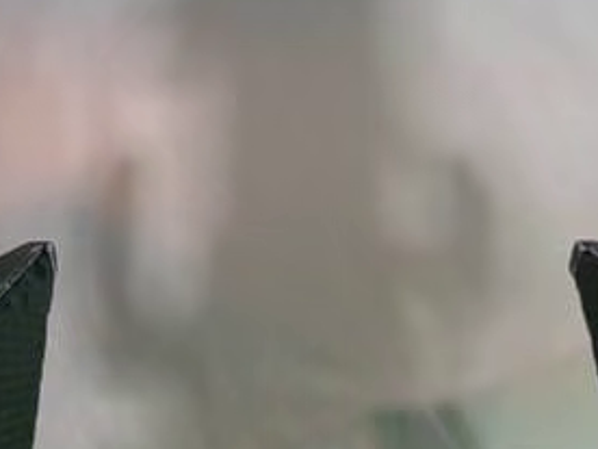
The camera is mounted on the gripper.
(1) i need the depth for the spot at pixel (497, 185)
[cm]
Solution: 23.4 centimeters.
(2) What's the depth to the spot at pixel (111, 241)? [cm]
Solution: 23.3 centimeters.
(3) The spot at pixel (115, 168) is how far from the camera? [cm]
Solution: 23.3 centimeters.
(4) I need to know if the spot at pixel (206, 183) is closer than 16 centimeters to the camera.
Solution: No.
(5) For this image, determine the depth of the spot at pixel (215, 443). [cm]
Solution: 24.5 centimeters.
